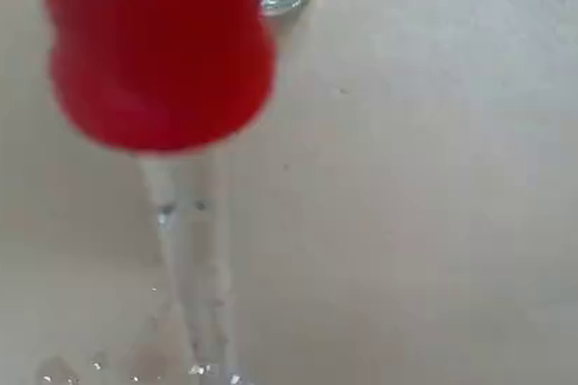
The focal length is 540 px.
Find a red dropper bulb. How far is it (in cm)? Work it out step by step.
Pixel: (162, 50)
Endpoints: (55, 35), (267, 35)
Apparent size = 267 - 55 = 212 px
Actual size ≈ 2.4 cm
Distance from the camera = focal length × actual size / apparent size = 540 × 2.4 / 212 = 6.1 cm
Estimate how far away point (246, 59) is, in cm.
6.5
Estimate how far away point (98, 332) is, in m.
0.307
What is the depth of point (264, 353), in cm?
29.6
